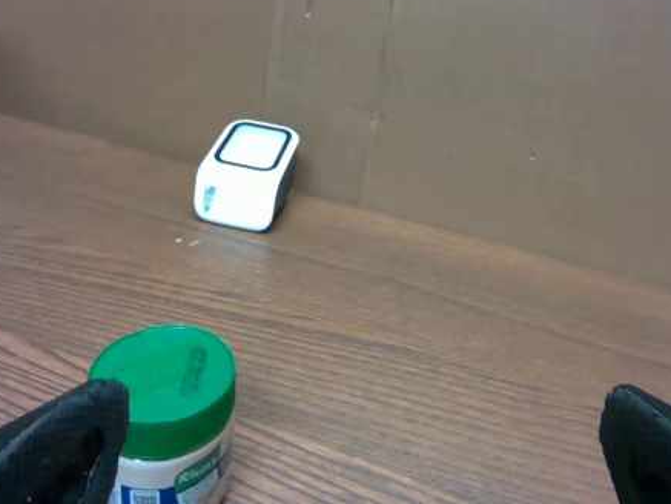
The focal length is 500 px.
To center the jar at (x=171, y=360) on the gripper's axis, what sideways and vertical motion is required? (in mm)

95 millimetres to the left, 88 millimetres down

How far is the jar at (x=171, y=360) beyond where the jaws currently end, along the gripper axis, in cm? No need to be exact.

approximately 12 centimetres

